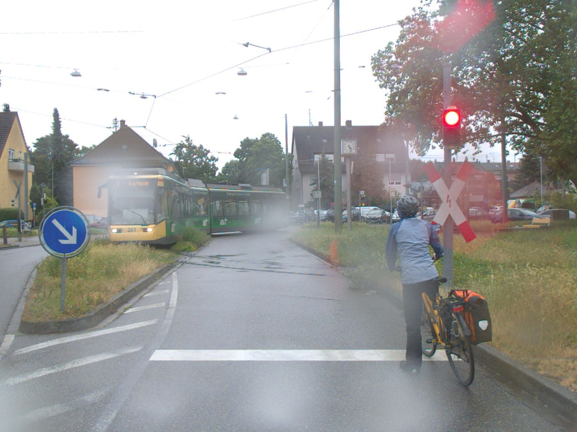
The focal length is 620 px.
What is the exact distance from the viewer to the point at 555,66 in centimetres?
3133

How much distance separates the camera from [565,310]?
7295mm

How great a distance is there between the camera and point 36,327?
7983 mm

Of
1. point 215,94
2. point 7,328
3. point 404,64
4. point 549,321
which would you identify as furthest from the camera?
point 215,94

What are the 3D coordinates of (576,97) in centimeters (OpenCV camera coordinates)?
(1295, -507, 2829)

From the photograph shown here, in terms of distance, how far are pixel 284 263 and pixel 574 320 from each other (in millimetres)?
11514

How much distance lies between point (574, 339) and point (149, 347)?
535cm

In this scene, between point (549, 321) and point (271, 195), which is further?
point (271, 195)

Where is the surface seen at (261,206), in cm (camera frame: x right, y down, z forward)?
(-200, -67, 4611)

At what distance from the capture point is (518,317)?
23.8 ft

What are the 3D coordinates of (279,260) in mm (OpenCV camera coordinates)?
(-283, 1305, 19396)

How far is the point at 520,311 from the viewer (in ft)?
24.4

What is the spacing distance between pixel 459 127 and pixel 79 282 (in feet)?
104

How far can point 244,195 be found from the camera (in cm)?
4387

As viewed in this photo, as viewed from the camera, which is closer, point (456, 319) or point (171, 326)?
point (456, 319)

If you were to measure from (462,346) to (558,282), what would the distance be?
3.04 metres

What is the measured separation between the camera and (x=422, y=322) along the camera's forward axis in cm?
596

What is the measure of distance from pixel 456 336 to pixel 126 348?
4683 mm

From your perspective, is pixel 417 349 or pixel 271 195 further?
pixel 271 195

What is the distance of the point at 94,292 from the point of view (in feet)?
34.2

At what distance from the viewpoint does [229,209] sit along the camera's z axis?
136 ft

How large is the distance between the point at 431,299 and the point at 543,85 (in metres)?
31.4

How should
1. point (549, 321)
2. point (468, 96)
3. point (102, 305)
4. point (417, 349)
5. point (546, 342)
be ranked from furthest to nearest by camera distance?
point (468, 96) → point (102, 305) → point (549, 321) → point (546, 342) → point (417, 349)
